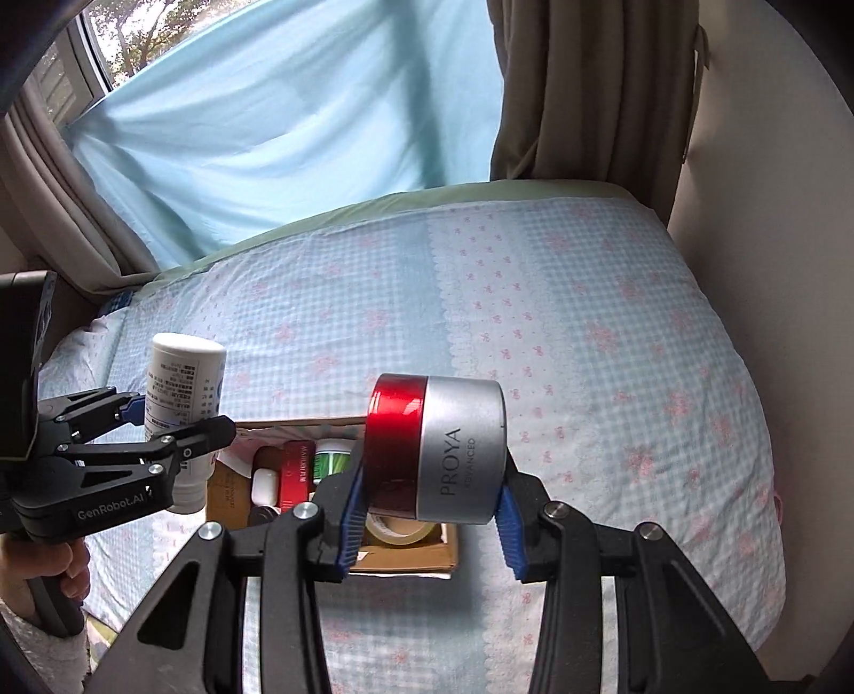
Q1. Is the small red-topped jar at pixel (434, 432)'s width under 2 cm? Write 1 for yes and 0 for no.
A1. 0

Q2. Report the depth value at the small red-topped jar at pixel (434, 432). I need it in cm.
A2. 9.5

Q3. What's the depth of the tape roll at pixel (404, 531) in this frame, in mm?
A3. 369

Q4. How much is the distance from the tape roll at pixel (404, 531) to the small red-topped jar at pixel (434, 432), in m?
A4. 0.333

